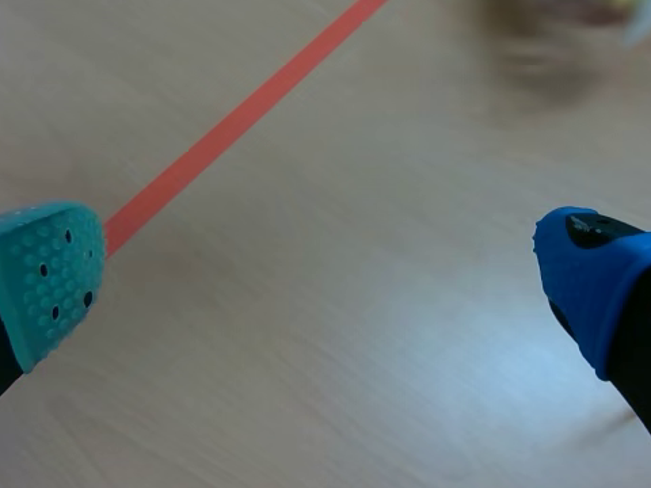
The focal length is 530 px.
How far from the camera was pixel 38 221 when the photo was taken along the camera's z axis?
0.098 metres

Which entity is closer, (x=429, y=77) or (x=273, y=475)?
(x=273, y=475)

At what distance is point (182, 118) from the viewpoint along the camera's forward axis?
390 millimetres

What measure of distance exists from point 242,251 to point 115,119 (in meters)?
0.143

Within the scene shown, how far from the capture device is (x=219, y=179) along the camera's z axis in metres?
0.367

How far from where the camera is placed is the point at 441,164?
377 millimetres

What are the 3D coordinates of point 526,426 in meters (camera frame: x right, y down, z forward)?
(0.113, 0.103, 0.295)

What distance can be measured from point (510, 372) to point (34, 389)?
26.6 cm

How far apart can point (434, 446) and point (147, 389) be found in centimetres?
16.0

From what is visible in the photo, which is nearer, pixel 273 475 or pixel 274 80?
pixel 273 475

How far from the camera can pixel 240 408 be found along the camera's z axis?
11.78 inches

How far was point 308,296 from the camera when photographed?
330mm

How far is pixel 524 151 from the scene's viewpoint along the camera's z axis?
0.384 m

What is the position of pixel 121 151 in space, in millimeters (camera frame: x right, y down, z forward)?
(-141, -65, 376)

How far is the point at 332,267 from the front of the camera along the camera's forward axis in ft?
1.112

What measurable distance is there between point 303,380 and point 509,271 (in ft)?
0.485

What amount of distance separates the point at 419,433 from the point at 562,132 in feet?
0.828

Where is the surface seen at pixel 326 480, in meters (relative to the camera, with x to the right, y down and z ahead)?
(0.001, 0.123, 0.283)

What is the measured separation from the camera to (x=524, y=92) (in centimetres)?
41.1

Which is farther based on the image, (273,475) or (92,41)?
(92,41)

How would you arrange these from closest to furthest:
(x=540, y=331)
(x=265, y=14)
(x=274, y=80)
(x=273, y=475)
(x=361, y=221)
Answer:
1. (x=273, y=475)
2. (x=540, y=331)
3. (x=361, y=221)
4. (x=274, y=80)
5. (x=265, y=14)

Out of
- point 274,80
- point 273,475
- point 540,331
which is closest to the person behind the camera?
point 273,475

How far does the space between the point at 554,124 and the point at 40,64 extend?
1.303 ft
